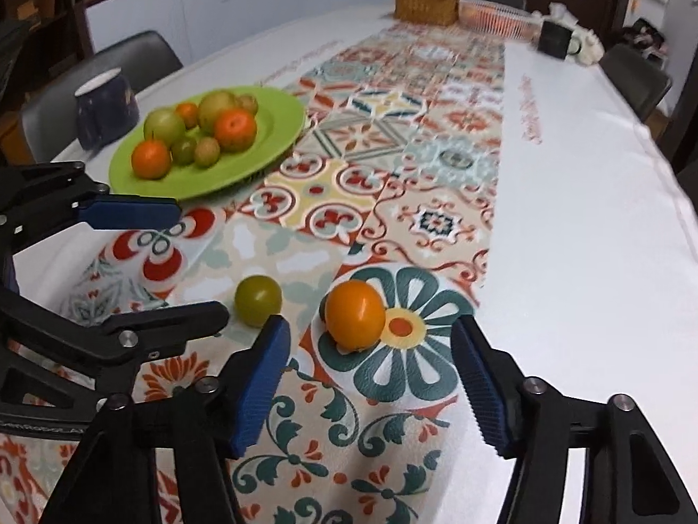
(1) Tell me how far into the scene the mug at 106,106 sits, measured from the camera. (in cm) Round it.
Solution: Estimated at 30 cm.
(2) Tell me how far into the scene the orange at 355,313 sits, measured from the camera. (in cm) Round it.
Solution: Estimated at 16 cm.
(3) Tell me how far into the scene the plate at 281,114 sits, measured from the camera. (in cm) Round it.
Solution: Estimated at 32 cm.
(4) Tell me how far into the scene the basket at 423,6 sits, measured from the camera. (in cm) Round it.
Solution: Estimated at 74 cm.
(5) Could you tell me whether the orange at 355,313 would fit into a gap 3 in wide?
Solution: yep
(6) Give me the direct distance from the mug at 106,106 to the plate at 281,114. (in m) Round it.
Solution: Somewhere around 0.25 m.
